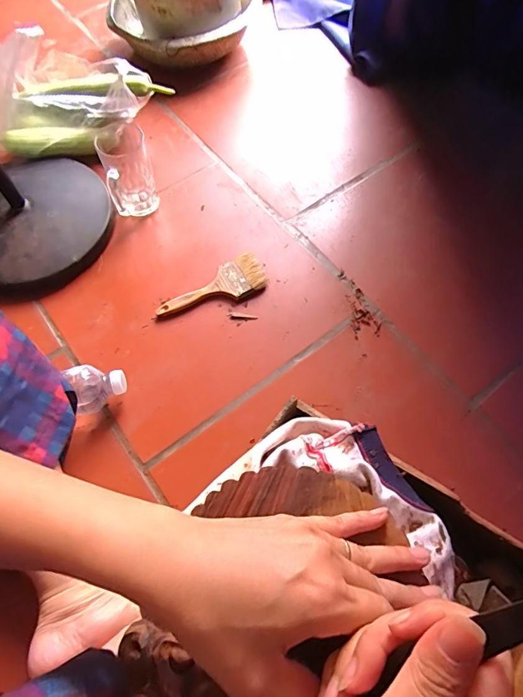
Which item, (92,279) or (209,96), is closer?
(92,279)

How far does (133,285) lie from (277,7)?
0.81 m

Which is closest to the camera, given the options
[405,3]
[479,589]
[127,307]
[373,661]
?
[373,661]

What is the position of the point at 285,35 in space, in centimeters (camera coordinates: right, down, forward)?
(5.7, -74.1, 98.1)

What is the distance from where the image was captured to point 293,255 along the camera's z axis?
2.279ft

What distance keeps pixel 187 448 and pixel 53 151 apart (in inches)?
23.12

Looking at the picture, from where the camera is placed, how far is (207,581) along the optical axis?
0.20 meters

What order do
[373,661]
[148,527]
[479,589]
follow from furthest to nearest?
[479,589], [148,527], [373,661]

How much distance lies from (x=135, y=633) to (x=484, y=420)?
1.650ft

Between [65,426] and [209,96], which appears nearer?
[65,426]

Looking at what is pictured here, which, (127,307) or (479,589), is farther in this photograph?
(127,307)

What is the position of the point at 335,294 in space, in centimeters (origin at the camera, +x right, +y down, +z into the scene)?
(11.6, -8.6, 65.5)

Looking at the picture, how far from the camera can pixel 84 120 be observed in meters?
0.71

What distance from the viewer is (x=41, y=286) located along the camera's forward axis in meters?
0.65

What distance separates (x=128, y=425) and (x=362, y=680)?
0.45 m

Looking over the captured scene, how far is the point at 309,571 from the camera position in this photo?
0.654 feet

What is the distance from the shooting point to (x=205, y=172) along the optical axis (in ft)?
2.53

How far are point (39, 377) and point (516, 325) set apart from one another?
679 millimetres

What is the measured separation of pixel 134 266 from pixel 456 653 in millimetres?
646

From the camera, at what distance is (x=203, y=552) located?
204mm

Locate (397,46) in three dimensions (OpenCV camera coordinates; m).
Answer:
(0.281, -0.621, 0.854)

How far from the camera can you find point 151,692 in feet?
0.80

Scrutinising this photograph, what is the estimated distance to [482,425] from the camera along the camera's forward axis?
0.57 m
